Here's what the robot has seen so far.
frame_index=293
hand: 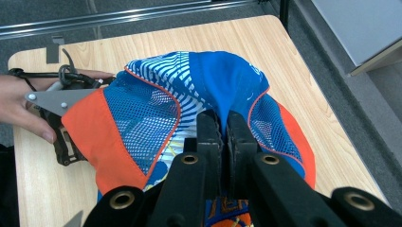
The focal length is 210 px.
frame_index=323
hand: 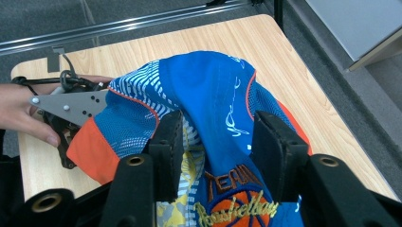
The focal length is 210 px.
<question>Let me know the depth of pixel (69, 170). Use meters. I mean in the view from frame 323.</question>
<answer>Around 0.33 m.</answer>
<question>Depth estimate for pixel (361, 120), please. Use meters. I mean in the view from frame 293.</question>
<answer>Around 1.23 m.</answer>
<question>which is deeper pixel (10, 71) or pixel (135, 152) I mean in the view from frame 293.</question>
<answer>The more distant is pixel (10, 71).</answer>
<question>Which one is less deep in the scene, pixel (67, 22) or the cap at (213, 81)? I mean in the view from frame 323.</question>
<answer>Looks like the cap at (213, 81).</answer>
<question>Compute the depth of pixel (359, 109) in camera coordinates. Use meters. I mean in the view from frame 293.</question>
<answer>Roughly 1.26 m from the viewpoint.</answer>
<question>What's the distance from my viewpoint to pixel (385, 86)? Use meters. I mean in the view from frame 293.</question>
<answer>1.36 m, roughly.</answer>
